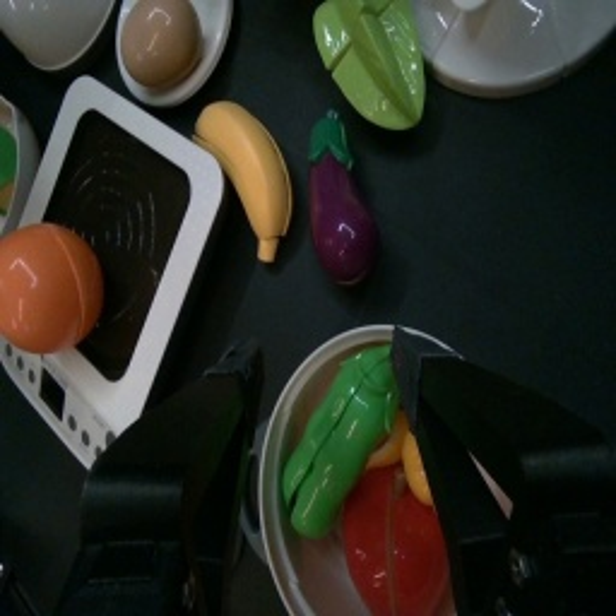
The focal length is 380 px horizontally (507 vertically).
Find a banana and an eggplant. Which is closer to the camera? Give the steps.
Banana: pixel (241, 169), depth ≈ 23.9 cm
Eggplant: pixel (338, 222), depth ≈ 20.5 cm
Comparison: 20.5 < 23.9
Closer: eggplant
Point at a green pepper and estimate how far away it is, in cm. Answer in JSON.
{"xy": [374, 54], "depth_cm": 21.0}
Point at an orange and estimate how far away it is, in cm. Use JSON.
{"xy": [44, 285], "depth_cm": 21.3}
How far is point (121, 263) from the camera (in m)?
0.25
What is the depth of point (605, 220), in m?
0.19
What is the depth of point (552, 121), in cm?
20.5
